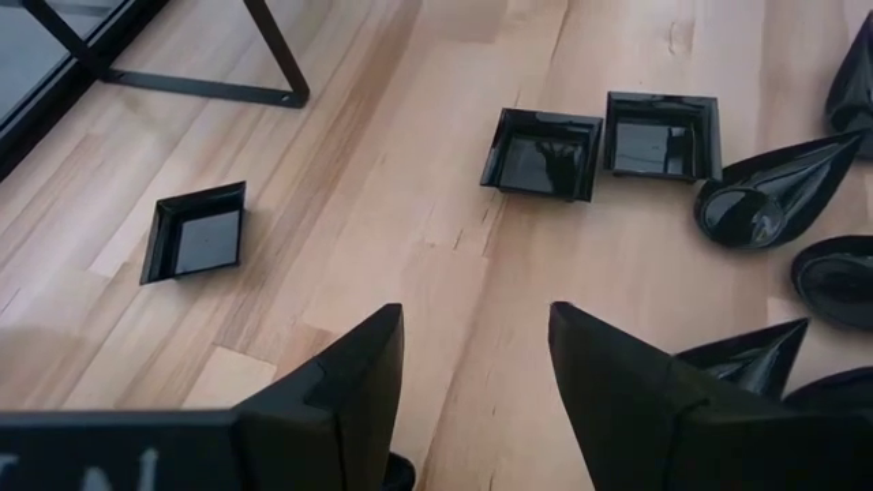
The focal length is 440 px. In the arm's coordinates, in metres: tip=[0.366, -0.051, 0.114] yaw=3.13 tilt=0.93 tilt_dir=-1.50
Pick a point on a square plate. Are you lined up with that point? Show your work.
Square plate: pixel (195, 236)
Going straight down, the gripper lands at: (490, 426)
Offset right in the image: about -0.181 m
Offset up in the image: about 0.119 m
Image right, in the arm's axes = (cos(yaw), sin(yaw)) = (cos(3.13), sin(3.13)) = (-1.000, 0.012)
Image up, in the arm's axes = (-sin(yaw), cos(yaw)) = (-0.012, -1.000)
Move = offset right * image right + offset up * image up = -0.181 * (-1.000, 0.012) + 0.119 * (-0.012, -1.000) = (0.180, -0.121) m
Goal = tip + move = (0.366, -0.051) + (0.180, -0.121) = (0.546, -0.172) m
Distance to move = sqrt(0.180^2 + (-0.121)^2) = 0.217 m
Lined up (within 0.02 m)? 0.217 >= 0.02, so no
